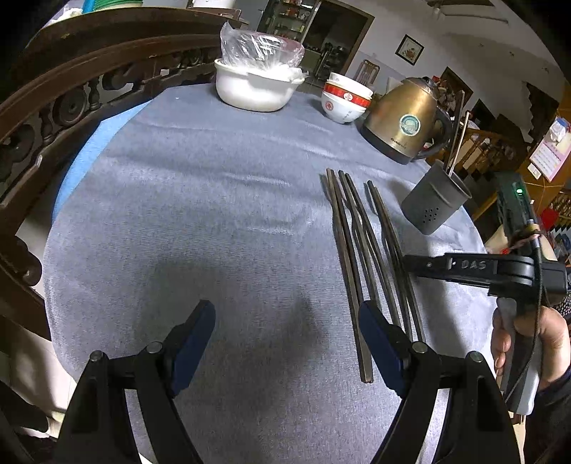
Is pixel (238, 190) nearer to the point the photo was taken from than pixel (460, 258)? (yes/no)
no

Is pixel (213, 171) nearer to the point the photo was taken from than pixel (360, 91)? (yes/no)
yes

Is pixel (356, 79) nearer to the point the photo was taken from than pixel (187, 128)? (yes/no)
no

I want to know how far pixel (410, 300) is from the camera.
approx. 211 mm

Taking depth into account, what's the distance between pixel (460, 258) and pixel (356, 79)?
approx. 4701 mm

